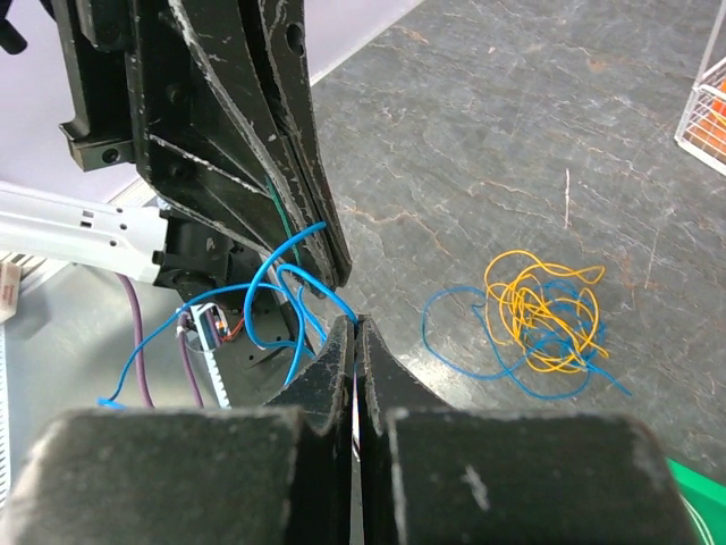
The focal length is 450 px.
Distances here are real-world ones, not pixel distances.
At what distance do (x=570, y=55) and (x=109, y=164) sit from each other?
0.52 m

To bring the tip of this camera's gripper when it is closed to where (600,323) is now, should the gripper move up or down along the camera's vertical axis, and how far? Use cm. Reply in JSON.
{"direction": "down", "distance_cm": 2.6}

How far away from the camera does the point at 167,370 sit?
22.14 inches

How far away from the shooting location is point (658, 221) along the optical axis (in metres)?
0.41

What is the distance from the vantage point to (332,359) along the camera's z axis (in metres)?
0.11

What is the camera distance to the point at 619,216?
42.1 cm

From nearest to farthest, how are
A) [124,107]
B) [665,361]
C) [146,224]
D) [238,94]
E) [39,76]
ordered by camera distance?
[238,94]
[124,107]
[665,361]
[146,224]
[39,76]

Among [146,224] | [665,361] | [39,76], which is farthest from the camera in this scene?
[39,76]

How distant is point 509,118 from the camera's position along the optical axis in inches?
19.85

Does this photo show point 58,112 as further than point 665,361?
Yes

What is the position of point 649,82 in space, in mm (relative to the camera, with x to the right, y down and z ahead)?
(300, -199, 456)

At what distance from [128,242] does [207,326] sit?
0.19 meters

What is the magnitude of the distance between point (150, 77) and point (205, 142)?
1.02 inches

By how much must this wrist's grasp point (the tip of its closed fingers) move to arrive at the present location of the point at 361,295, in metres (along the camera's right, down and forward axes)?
(0.003, 0.007, 0.347)

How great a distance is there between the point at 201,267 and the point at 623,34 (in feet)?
1.71

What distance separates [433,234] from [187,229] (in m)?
0.26

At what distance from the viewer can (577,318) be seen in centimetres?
40.3

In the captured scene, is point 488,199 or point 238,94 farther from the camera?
point 488,199

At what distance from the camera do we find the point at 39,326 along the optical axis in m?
0.69

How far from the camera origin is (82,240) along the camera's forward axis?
0.39 m

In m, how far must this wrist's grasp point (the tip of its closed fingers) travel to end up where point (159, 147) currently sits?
0.09

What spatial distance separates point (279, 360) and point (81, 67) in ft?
1.32

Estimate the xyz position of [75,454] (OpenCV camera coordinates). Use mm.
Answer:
(-21, 13, 32)

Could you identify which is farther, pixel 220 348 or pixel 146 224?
pixel 220 348

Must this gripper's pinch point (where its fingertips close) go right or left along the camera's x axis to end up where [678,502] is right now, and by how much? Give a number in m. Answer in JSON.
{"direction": "right", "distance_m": 0.024}

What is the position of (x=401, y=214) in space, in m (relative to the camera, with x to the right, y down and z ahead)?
(0.046, -0.068, 0.514)

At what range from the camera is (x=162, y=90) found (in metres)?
0.14
